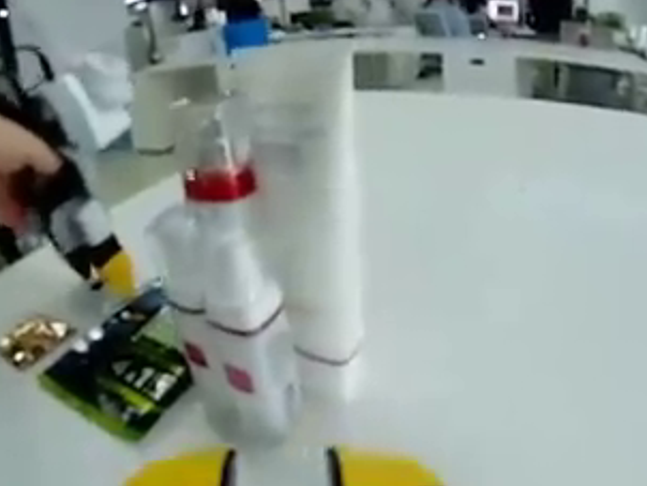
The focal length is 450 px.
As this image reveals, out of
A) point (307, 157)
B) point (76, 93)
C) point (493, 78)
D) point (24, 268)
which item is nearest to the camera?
point (307, 157)

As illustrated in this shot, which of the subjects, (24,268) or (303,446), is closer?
(303,446)

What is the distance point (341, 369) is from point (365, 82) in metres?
2.938

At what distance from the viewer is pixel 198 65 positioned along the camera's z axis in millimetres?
2934

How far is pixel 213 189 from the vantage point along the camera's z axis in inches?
8.32

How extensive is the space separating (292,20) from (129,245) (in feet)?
16.599

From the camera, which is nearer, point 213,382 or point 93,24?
point 213,382

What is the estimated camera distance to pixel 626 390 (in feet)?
0.738

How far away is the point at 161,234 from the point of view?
19.5 cm

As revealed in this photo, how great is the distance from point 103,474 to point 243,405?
0.314 ft

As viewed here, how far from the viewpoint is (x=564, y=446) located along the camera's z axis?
7.91 inches

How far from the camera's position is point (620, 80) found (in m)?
2.264

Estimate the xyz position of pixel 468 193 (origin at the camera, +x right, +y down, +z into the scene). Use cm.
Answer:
(17.4, -5.9, 52.0)

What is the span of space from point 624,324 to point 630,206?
0.252m

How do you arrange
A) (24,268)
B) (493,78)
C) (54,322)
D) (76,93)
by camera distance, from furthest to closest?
1. (493,78)
2. (24,268)
3. (54,322)
4. (76,93)

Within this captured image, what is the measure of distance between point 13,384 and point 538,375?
37.3 cm

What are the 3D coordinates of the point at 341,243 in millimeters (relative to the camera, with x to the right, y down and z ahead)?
(8, 0, 201)

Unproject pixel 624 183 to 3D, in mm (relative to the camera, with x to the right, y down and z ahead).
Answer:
(421, -85, 522)

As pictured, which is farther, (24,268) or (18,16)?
(18,16)

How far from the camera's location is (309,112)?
173mm

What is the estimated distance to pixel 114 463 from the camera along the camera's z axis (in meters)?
0.213

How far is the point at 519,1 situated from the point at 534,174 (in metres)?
3.660

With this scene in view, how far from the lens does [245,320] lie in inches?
7.12
